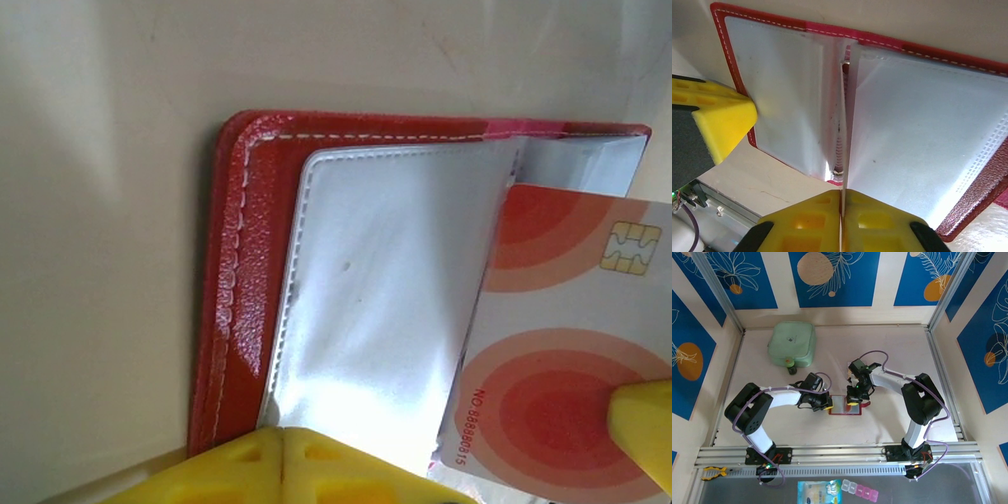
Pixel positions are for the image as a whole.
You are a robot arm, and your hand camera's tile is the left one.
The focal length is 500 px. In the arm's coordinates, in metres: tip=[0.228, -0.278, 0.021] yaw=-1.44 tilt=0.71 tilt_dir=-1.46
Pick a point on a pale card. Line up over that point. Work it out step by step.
Pale card: pixel (560, 345)
Spot straight below the gripper: (272, 444)
Offset right in the picture ≈ 0.072 m
Offset up in the picture ≈ 0.001 m
Picture right, in the arm's axes = (cos(yaw), sin(yaw)) = (cos(-1.44), sin(-1.44)) = (0.130, -0.991)
Picture up, in the arm's axes = (-sin(yaw), cos(yaw)) = (0.991, 0.130)
Move = offset right × picture right + offset up × picture up = 0.072 × (0.130, -0.991) + 0.001 × (0.991, 0.130) = (0.010, -0.071) m
Goal = tip + move = (0.228, -0.278) + (0.010, -0.071) = (0.238, -0.349) m
Distance to move = √(0.010² + (-0.071)²) = 0.072 m
Lined up before the move (within 0.02 m)? 0.072 ≥ 0.02, so no
